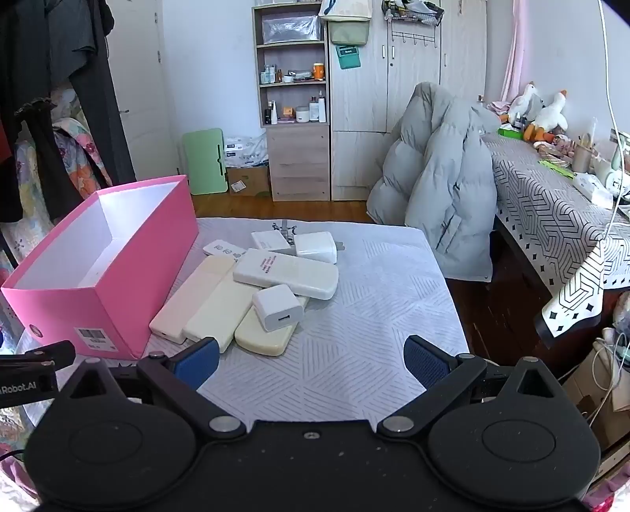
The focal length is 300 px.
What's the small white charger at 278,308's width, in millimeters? Best guess: 44 mm.
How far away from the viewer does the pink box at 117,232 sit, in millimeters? It's roughly 482 mm from the lens.
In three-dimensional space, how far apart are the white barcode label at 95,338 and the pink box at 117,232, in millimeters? roughly 312 mm
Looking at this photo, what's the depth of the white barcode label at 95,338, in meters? 0.251 m or so.
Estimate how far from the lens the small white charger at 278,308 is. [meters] The depth is 0.292 m.
